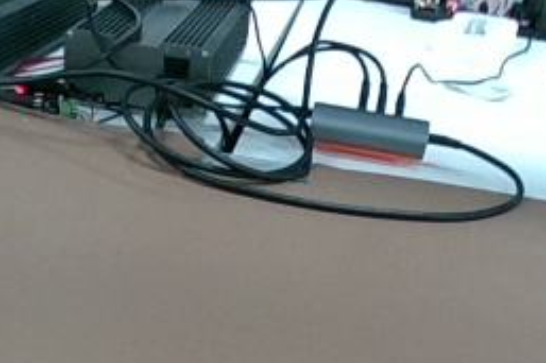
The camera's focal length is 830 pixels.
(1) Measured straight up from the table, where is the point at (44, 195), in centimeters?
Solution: 0.0
